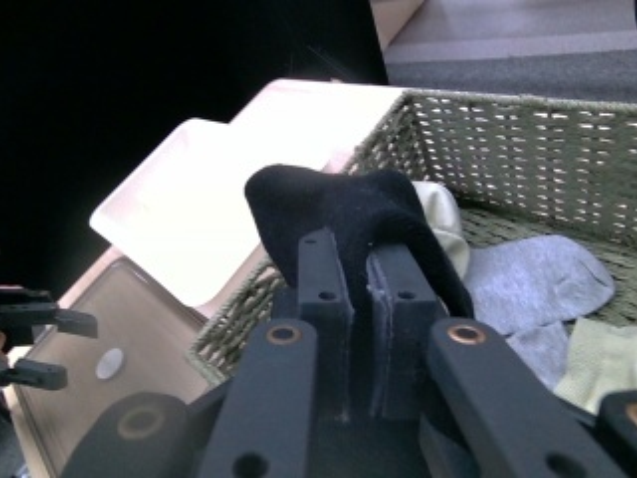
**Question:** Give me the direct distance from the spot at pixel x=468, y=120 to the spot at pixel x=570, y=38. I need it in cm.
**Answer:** roughly 144.2 centimeters

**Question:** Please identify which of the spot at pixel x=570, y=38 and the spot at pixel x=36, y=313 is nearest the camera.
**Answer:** the spot at pixel x=36, y=313

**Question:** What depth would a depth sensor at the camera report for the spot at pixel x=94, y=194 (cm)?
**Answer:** roughly 131.6 centimeters

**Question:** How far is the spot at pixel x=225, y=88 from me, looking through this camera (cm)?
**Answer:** roughly 154.1 centimeters

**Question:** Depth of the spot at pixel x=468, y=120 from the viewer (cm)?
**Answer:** roughly 32.3 centimeters

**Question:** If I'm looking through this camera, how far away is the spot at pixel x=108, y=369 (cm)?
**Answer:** roughly 46.1 centimeters

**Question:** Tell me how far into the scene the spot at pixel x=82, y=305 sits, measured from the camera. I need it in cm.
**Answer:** roughly 56.6 centimeters

